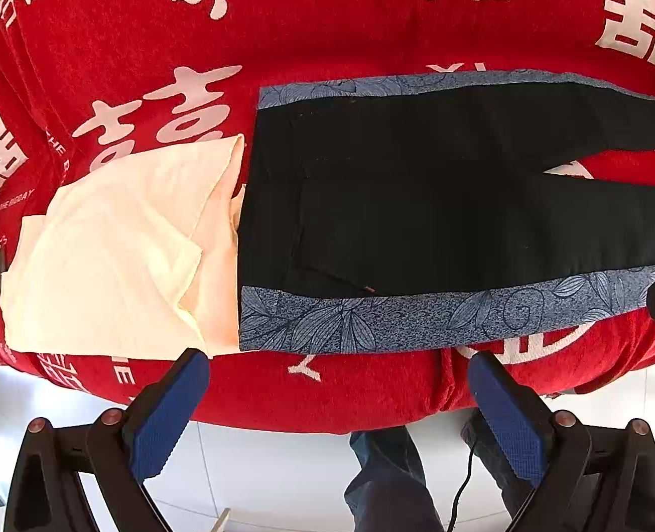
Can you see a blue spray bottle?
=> Nope
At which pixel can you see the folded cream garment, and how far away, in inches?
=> x=123, y=250, 13.5 in
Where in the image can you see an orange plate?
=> The camera can't see the orange plate from here.
